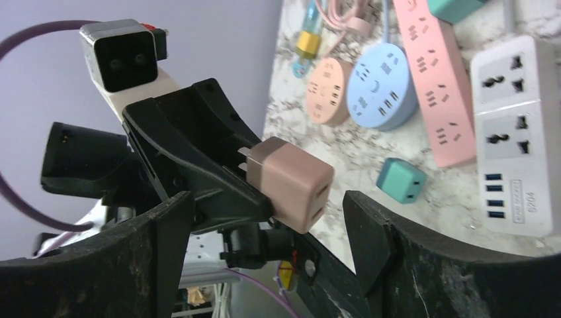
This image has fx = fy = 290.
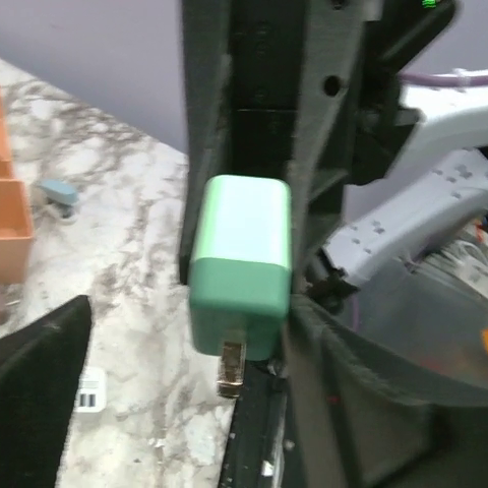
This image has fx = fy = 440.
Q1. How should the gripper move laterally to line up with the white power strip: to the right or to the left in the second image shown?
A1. left

